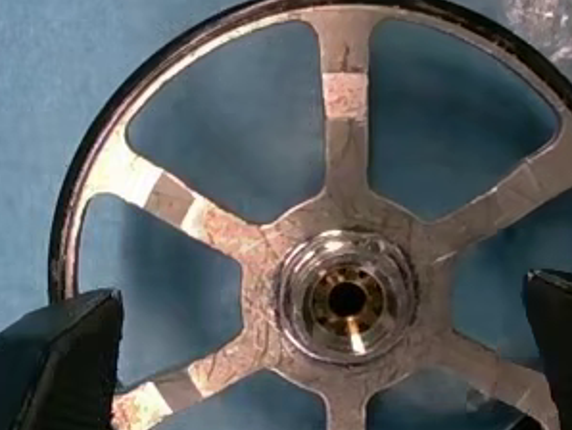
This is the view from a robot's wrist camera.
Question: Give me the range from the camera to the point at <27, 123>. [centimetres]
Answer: I'd say 15.0 cm.

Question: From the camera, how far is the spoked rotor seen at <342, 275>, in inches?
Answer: Close to 4.0 in.

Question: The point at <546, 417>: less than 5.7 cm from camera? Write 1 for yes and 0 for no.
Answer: 0

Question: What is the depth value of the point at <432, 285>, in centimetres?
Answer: I'd say 10.3 cm.

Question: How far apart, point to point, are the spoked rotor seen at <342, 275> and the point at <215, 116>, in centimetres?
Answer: Best guess: 4.9 cm.

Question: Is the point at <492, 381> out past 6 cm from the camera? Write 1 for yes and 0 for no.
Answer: 1

